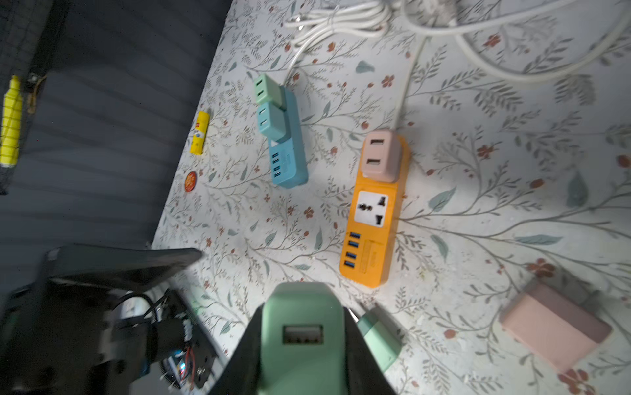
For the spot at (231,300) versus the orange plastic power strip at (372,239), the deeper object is the spot at (231,300).
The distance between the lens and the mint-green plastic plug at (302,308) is 6.7 cm.
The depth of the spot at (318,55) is 37.6 cm.
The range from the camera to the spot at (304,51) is 39.8 cm.
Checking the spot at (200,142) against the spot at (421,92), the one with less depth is the spot at (421,92).
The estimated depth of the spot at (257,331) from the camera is 7.6 cm.
